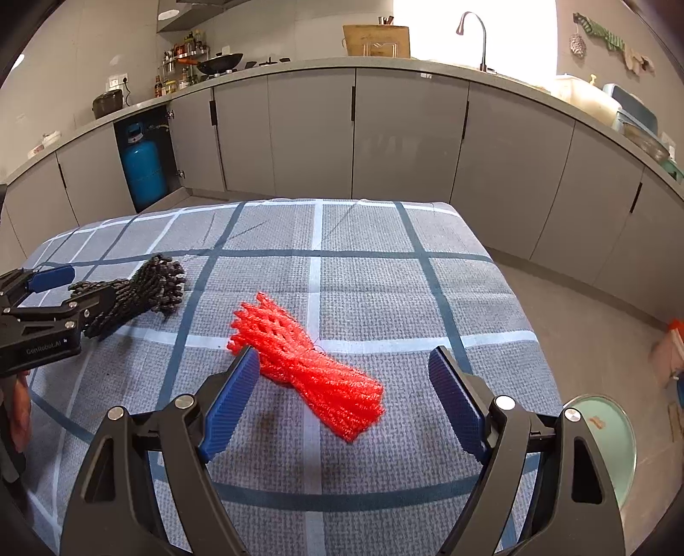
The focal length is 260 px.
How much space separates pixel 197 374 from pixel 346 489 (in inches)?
4.82

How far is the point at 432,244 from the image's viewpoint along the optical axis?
271mm

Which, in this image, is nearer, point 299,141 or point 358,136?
point 358,136

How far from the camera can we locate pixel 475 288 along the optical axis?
22.3 centimetres

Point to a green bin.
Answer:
(616, 441)

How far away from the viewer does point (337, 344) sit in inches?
7.06

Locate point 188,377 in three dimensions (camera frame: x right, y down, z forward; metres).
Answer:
(-0.108, 0.067, 0.153)

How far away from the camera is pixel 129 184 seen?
1210 mm

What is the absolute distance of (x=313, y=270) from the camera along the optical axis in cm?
23.5

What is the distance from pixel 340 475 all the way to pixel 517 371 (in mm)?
143

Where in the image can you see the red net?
(306, 372)

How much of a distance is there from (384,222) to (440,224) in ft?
0.243

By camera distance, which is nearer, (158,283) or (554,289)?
(158,283)

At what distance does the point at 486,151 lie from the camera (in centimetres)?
77.3

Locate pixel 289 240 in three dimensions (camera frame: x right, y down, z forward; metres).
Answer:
(-0.055, -0.042, 0.268)

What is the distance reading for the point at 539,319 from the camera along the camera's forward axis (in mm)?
808

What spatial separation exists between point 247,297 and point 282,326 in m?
0.068

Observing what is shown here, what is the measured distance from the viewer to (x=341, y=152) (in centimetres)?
102.1

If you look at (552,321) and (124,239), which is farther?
(552,321)
